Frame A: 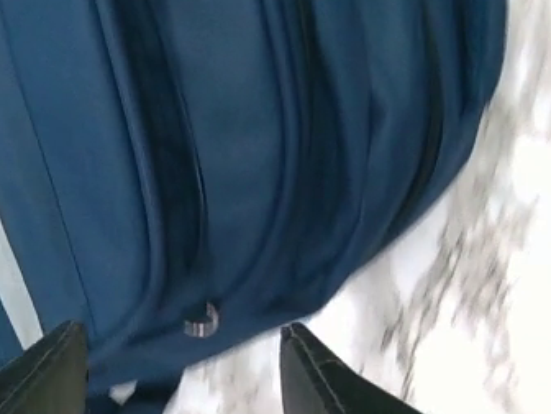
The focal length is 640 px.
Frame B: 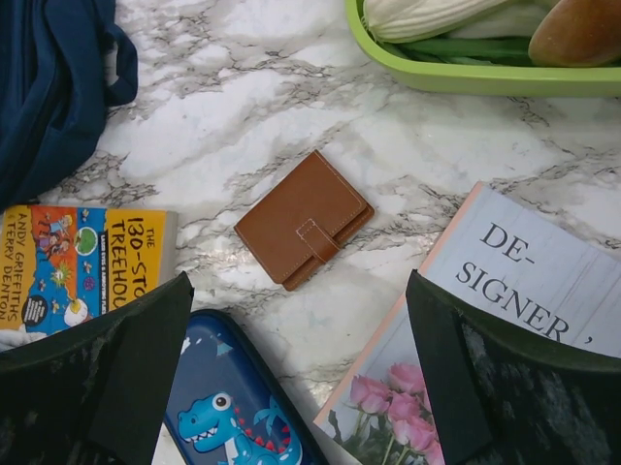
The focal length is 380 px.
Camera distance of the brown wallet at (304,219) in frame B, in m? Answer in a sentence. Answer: The brown wallet at (304,219) in frame B sits about 0.33 metres away.
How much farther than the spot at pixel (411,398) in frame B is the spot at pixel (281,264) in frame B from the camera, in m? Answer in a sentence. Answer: It's 0.06 metres farther away.
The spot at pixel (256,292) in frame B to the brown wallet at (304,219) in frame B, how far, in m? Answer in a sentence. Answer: I'd say 0.08 metres.
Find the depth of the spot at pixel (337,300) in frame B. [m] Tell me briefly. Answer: Roughly 0.33 metres.
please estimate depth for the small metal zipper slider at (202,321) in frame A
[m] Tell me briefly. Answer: 0.23 metres, roughly.
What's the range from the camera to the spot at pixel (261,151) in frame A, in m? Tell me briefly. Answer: Somewhere near 0.20 metres.
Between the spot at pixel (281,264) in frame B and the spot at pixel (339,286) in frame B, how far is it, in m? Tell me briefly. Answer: 0.05 metres or so.
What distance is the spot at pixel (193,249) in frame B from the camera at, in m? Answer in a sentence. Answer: The spot at pixel (193,249) in frame B sits about 0.37 metres away.
